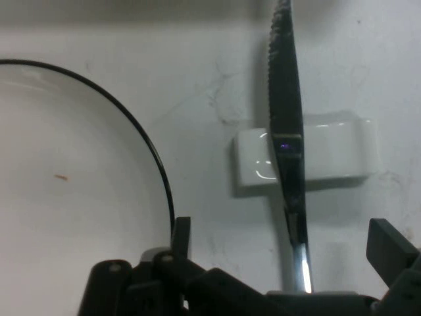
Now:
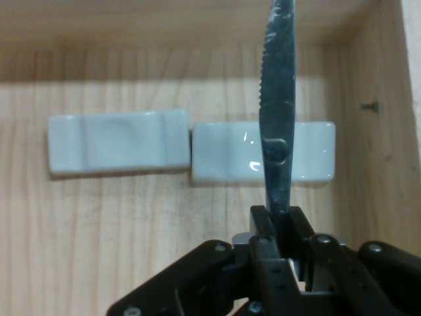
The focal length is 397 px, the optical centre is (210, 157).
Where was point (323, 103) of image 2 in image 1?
out of view
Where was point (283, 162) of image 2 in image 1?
moved
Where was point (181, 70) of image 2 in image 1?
out of view
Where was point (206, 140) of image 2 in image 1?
out of view
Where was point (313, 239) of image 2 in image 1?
on the gripper
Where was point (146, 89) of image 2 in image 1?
out of view
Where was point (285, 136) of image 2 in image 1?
moved
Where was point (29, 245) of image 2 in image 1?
out of view
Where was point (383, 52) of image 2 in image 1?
out of view
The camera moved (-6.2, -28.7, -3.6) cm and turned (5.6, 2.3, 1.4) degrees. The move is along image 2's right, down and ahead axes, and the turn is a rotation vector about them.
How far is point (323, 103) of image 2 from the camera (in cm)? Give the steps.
Match in image 1: out of view, so can't triangulate
Depth by eye ≈ 32.0 cm
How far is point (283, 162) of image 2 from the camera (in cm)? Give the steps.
Match in image 1: it moved, so can't triangulate
Depth by eye ≈ 16.8 cm
